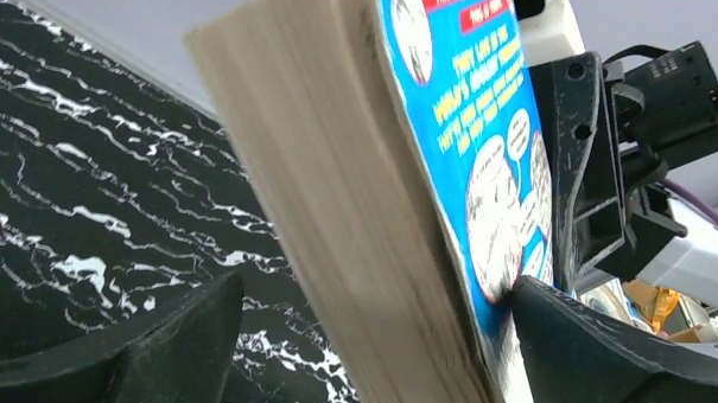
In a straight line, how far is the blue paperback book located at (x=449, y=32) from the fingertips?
about 7.8 cm

